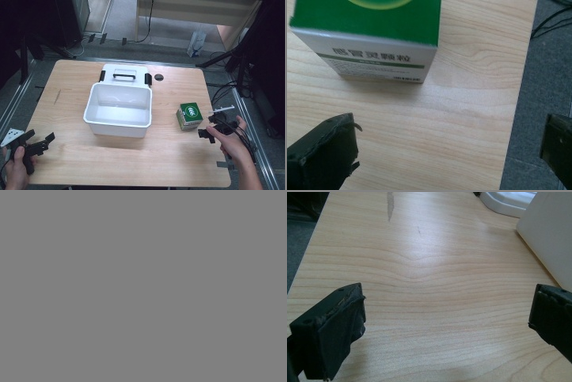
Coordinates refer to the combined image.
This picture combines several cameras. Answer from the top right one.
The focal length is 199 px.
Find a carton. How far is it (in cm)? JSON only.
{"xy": [371, 41], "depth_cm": 10.5}
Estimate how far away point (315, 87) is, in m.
0.168
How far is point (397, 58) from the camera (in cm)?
12.6
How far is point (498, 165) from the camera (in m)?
0.183
